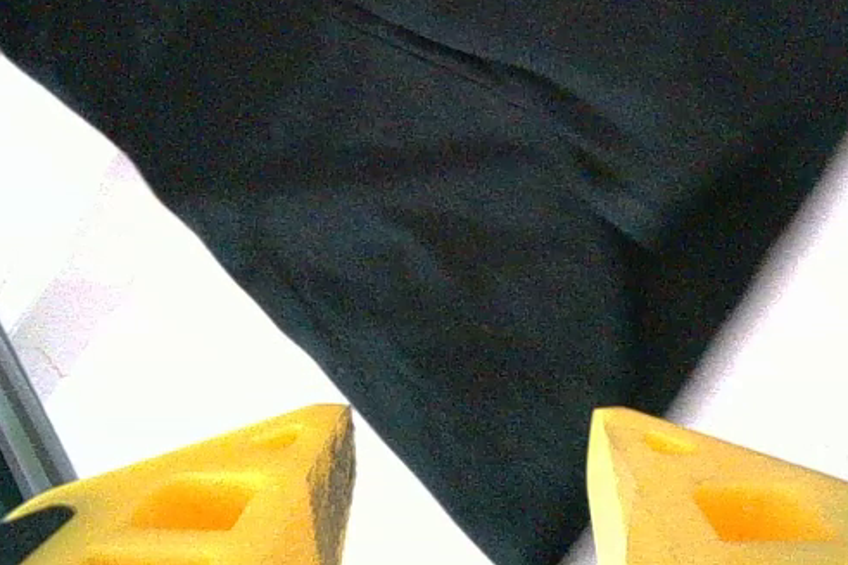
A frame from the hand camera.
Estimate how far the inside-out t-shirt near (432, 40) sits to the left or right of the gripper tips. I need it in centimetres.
left 1.5
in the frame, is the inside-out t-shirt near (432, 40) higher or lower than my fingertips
higher
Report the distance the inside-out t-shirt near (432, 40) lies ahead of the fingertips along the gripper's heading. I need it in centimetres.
19.6
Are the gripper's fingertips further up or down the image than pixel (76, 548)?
up
